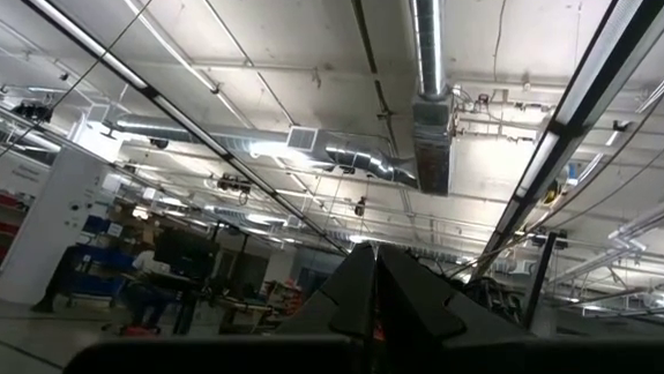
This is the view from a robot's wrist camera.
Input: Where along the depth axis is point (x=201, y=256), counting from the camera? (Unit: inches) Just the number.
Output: 150.2
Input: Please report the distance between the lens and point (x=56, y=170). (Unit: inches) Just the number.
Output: 166.7
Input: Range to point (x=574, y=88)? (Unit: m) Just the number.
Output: 1.535
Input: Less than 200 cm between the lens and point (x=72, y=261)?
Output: No.
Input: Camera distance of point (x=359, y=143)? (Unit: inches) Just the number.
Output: 132.4
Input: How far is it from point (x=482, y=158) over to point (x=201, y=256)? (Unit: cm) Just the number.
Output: 285.7
